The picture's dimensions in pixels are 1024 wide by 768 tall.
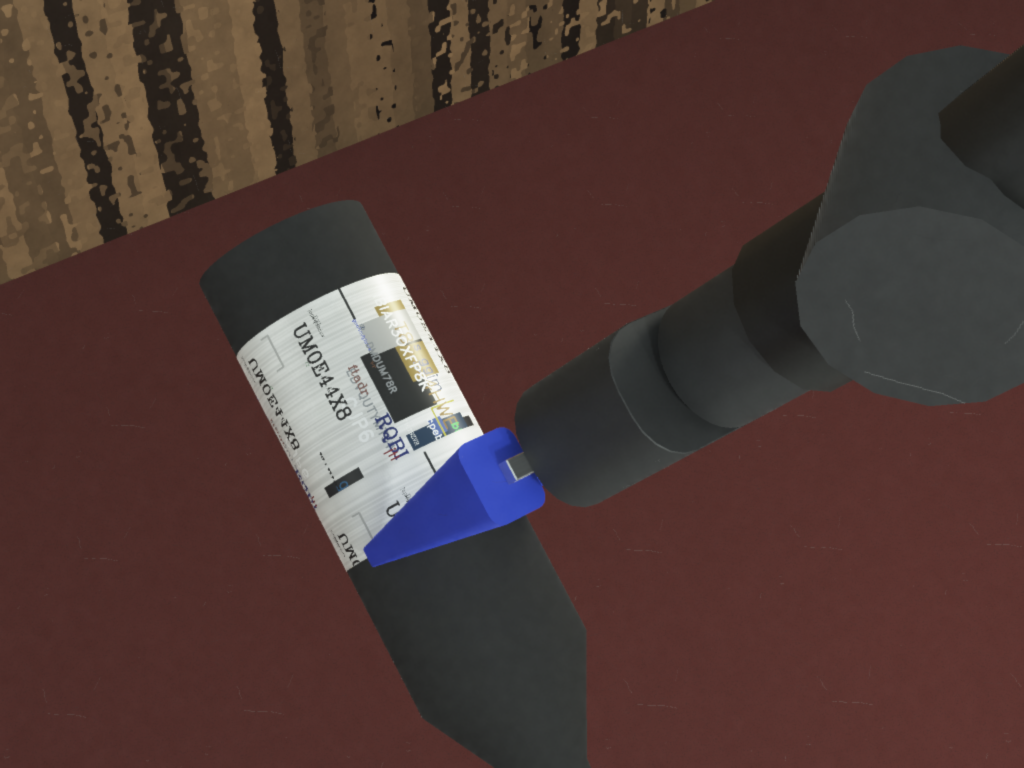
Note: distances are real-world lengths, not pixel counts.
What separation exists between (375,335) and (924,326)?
0.301 meters

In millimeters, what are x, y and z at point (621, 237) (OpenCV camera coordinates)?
(175, -234, 2525)

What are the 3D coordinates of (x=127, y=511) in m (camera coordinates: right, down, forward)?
(-0.519, 0.172, 2.138)

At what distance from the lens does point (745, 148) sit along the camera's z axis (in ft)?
8.804

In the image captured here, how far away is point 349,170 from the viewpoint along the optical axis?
2.650 meters

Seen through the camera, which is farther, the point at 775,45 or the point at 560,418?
the point at 775,45

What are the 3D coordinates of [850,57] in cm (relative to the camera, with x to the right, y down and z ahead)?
(61.3, -59.2, 286.8)

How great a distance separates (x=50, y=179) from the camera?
7.851ft

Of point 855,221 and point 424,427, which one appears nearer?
point 855,221

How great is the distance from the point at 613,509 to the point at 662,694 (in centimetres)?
29.6

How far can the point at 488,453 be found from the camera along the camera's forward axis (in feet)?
2.025

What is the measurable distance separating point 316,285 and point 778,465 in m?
1.539

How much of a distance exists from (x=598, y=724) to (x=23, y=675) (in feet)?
2.333

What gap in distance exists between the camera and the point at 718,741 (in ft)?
6.178

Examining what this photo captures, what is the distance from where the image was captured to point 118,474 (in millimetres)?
2184

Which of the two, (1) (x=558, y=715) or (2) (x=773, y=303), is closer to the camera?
(2) (x=773, y=303)

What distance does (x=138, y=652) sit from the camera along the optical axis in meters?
1.978

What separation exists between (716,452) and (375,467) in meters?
1.528

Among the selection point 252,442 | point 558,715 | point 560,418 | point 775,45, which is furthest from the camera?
point 775,45

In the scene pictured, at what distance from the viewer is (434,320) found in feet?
7.855

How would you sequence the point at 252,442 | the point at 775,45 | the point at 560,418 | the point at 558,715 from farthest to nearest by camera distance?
the point at 775,45 → the point at 252,442 → the point at 558,715 → the point at 560,418

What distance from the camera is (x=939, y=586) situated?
2040mm

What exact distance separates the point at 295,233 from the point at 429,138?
201.3cm
